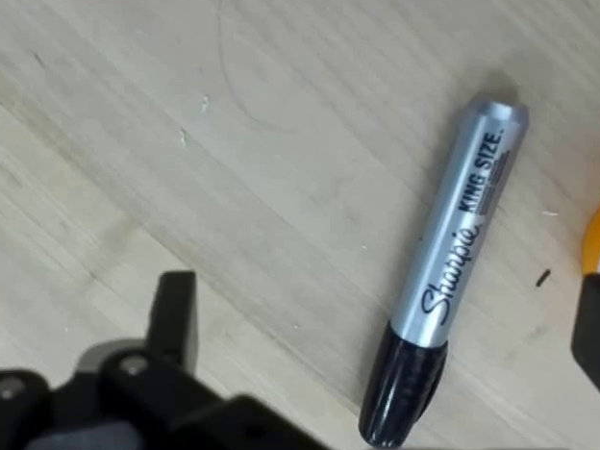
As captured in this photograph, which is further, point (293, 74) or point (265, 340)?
point (265, 340)

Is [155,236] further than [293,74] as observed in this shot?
Yes

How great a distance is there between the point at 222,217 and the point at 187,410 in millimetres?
174

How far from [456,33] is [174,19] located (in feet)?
0.317

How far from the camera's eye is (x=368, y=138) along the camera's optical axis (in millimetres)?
254

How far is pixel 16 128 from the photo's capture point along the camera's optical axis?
0.872ft

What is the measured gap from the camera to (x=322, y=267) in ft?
0.899

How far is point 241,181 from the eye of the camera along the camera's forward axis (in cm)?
26.5

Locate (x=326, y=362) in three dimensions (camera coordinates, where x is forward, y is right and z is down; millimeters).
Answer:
(289, 10, 56)

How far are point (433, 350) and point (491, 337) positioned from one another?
0.028 m

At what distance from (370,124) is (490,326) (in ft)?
0.300

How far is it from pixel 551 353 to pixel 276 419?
209 millimetres

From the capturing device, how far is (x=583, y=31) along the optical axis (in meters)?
0.235

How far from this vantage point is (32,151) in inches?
10.58

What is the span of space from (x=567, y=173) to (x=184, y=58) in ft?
0.462

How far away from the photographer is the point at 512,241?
26.3cm

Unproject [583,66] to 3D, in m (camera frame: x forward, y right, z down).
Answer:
(0.239, 0.093, -0.052)

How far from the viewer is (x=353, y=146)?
0.840 ft

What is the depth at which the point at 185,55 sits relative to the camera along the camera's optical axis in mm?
250

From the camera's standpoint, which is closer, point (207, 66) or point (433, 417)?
point (207, 66)

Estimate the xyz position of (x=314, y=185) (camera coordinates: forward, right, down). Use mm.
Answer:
(263, 5, -15)
